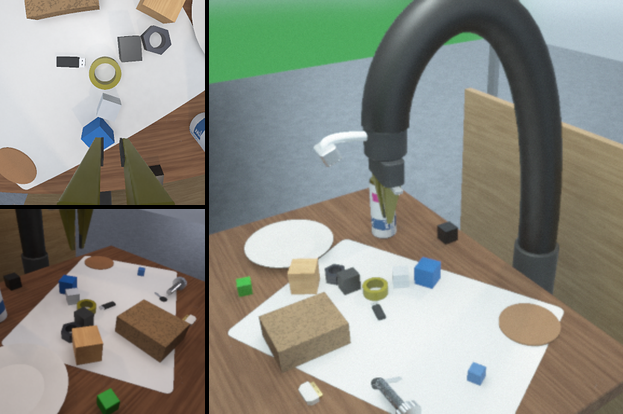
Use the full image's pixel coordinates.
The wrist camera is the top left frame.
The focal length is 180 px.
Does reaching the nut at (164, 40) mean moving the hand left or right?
right
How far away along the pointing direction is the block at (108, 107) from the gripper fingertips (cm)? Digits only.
11.6
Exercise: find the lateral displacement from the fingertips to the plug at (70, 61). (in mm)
left: 58
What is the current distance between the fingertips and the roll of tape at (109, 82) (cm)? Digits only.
13.3
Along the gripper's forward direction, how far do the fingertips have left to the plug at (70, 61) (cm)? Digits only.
13.8
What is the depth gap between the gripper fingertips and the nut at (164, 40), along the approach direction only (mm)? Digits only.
135
